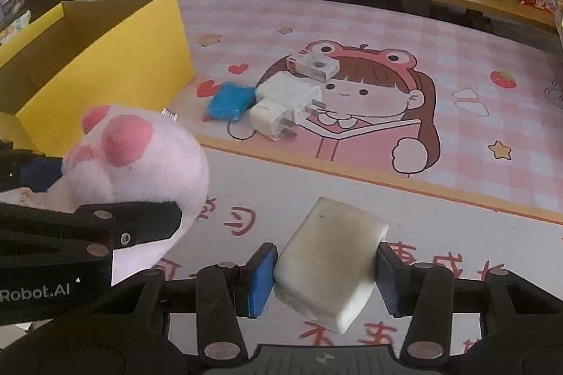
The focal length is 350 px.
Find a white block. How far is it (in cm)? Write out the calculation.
Location: (329, 257)
Edges: (303, 316), (359, 209)
Size in pixels = √((359 - 303)² + (316 - 209)²) = 121 px
Physical size ≈ 5.1 cm
Distance = focal length · physical size / size in pixels = 350 · 5.1 / 121 = 14.8 cm
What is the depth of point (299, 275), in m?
0.131
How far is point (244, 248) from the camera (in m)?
0.247
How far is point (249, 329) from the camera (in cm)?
20.7
